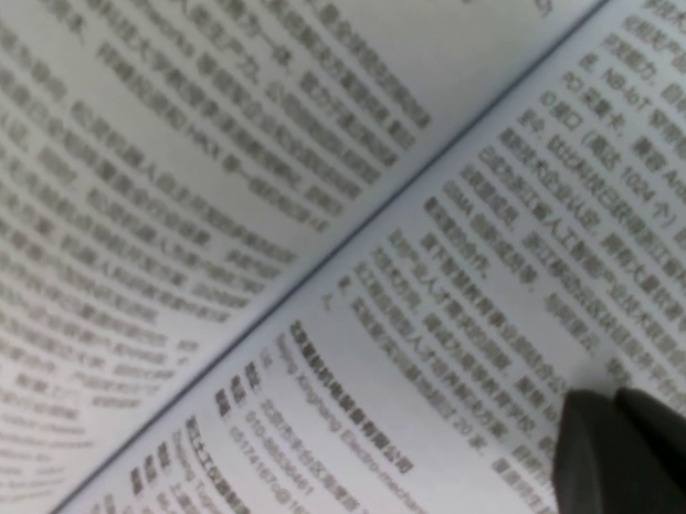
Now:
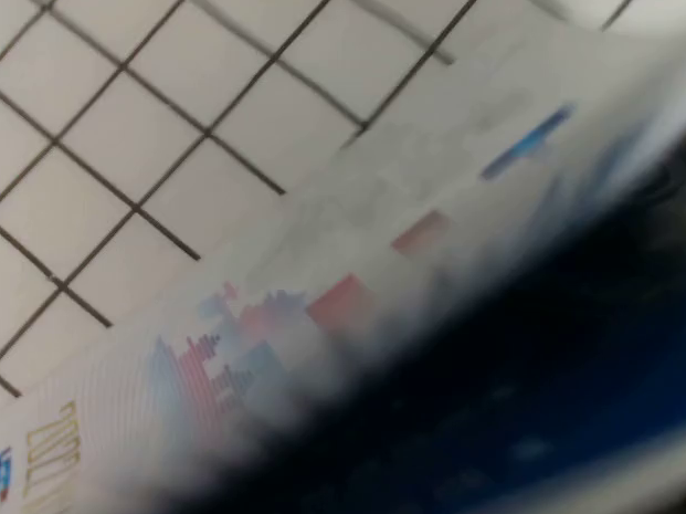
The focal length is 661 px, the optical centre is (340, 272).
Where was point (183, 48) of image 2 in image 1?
out of view
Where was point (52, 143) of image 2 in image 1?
out of view
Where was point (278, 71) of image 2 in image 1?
out of view
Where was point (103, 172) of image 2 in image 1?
out of view
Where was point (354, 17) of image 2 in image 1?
out of view
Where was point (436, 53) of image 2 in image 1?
out of view
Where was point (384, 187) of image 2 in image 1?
out of view
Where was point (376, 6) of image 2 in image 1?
out of view
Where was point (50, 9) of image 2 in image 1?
out of view
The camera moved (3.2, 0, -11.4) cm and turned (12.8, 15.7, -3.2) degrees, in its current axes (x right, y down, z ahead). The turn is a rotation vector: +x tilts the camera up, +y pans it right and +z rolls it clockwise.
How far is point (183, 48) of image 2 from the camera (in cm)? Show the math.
In image 1: out of view, so can't triangulate
Estimated depth ≈ 28.0 cm
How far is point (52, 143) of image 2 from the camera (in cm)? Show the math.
In image 1: out of view, so can't triangulate
Estimated depth ≈ 27.5 cm
